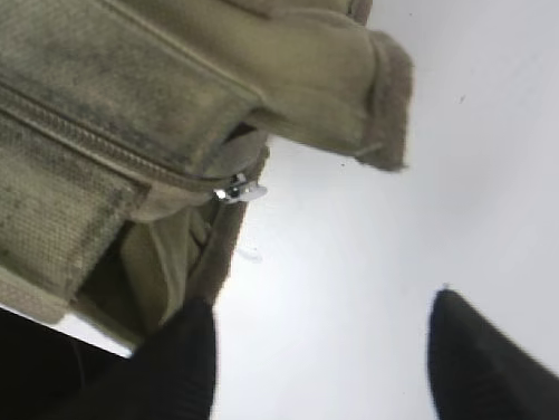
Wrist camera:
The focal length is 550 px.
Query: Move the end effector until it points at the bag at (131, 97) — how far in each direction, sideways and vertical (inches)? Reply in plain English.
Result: Move 1.4 in to the left and 2.1 in up.
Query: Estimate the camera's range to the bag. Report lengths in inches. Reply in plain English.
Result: Depth: 4.0 in.
